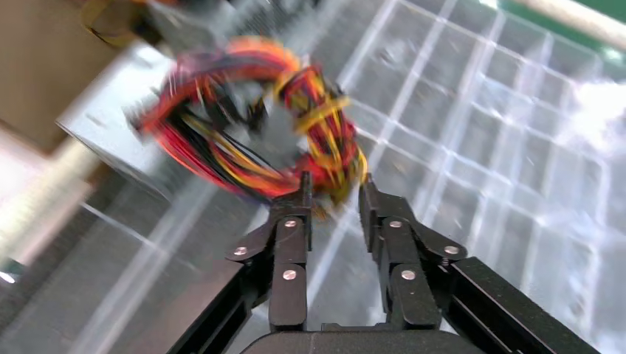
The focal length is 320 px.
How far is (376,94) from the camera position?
308 millimetres

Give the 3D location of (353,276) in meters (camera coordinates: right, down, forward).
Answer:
(0.030, 0.074, 0.246)

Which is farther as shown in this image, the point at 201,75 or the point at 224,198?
the point at 224,198

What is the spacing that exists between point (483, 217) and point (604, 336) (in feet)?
0.407

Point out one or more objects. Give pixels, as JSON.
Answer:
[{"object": "power supply", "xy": [111, 125]}]

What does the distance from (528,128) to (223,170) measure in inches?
11.66

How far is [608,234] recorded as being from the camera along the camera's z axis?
28.1 cm

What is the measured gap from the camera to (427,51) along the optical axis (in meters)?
0.335

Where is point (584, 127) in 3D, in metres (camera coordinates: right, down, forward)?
(0.271, -0.053, 0.321)

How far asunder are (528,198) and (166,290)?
0.309 meters

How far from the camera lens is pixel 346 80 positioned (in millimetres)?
310

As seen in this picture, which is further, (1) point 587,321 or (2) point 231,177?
(1) point 587,321

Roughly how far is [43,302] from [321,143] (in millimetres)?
220

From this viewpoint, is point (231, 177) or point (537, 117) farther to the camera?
point (537, 117)

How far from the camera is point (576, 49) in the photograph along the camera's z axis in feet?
1.178

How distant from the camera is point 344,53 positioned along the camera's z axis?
321mm

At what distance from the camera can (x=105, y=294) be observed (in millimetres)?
224

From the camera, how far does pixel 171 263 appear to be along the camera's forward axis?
23.6 centimetres
